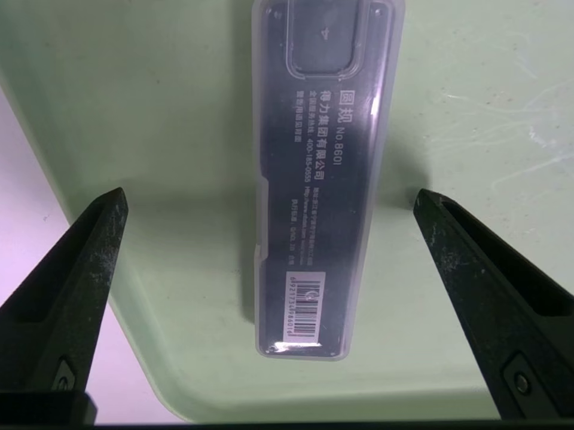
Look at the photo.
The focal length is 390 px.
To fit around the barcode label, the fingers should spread 0.5 in.
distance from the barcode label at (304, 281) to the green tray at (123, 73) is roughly 3.4 in
